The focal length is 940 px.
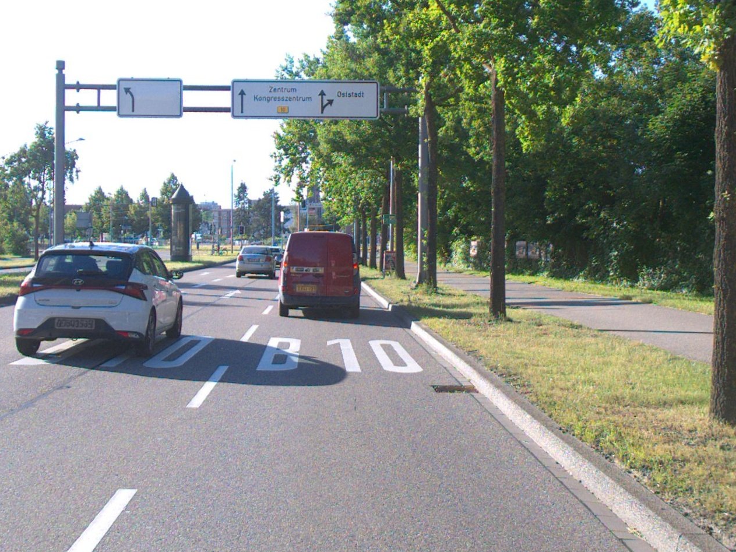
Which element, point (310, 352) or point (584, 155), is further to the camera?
point (584, 155)

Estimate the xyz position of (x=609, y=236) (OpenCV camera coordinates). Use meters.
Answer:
(9.40, -1.48, 36.76)

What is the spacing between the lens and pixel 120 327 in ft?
37.1

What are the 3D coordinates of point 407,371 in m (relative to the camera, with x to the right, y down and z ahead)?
(0.48, 1.09, 11.37)

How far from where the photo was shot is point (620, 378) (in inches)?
391

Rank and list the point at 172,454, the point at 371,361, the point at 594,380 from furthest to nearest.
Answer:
the point at 371,361 > the point at 594,380 > the point at 172,454

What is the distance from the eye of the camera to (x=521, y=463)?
6.75 meters

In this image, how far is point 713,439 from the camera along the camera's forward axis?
22.5 ft

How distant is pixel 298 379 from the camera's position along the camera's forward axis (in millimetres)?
10520

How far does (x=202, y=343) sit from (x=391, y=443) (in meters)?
7.05

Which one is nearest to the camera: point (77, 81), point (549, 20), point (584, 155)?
point (549, 20)

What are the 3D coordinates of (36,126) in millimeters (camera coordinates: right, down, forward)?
(-26828, -11561, 75187)

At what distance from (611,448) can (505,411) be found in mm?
2347

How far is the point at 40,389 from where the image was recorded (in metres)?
9.43

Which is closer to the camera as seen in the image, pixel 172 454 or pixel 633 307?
pixel 172 454

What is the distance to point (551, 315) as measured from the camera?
1782cm

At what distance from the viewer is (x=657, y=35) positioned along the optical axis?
829cm

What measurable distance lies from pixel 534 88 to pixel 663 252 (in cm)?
2157

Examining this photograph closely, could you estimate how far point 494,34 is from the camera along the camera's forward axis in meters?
15.0

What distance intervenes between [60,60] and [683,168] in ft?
67.3

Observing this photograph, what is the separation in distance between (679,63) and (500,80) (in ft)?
64.4

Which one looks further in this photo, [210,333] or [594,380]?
[210,333]

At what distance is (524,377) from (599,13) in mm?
6596
